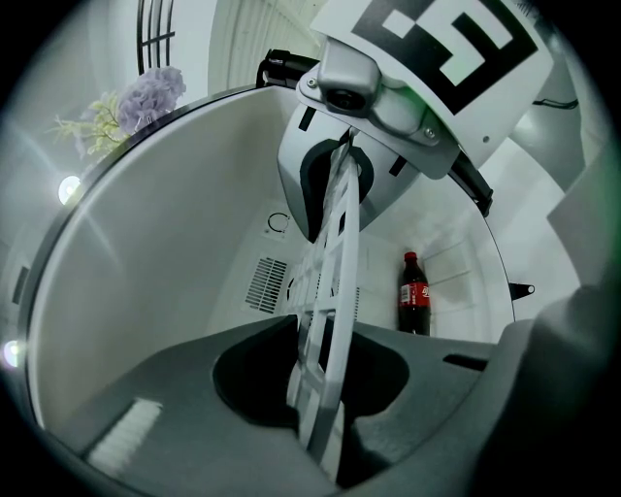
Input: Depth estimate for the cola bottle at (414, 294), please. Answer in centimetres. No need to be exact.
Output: 24
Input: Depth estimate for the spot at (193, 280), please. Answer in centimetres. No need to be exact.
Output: 12
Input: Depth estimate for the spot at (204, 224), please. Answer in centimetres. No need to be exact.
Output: 12
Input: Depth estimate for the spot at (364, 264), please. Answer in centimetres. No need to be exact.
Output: 29
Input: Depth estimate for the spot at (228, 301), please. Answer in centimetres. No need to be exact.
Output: 20
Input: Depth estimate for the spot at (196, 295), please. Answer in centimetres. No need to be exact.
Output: 13
